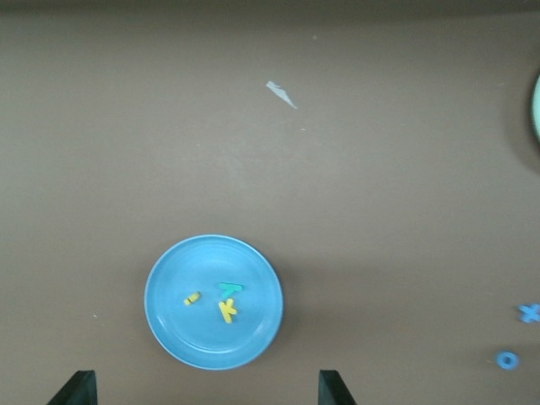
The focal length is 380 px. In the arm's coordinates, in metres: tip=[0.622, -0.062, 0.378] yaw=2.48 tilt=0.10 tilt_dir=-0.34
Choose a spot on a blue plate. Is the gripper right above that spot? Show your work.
Blue plate: pixel (194, 331)
Going straight down, the gripper lands at: (251, 250)
Error right in the image ≈ -0.086 m
Error up in the image ≈ -0.124 m
Image right, in the arm's axes = (cos(yaw), sin(yaw)) = (cos(2.48), sin(2.48)) = (-0.789, 0.614)
Image up, in the arm's axes = (-sin(yaw), cos(yaw)) = (-0.614, -0.789)
Move = error right · image right + error up · image up = -0.086 · (-0.789, 0.614) + (-0.124) · (-0.614, -0.789) = (0.144, 0.045) m
Goal = tip + move = (0.622, -0.062) + (0.144, 0.045) = (0.766, -0.017) m
Distance to move = √(0.144² + 0.045²) = 0.151 m
Lined up (within 0.02 m)? 0.151 ≥ 0.02, so no
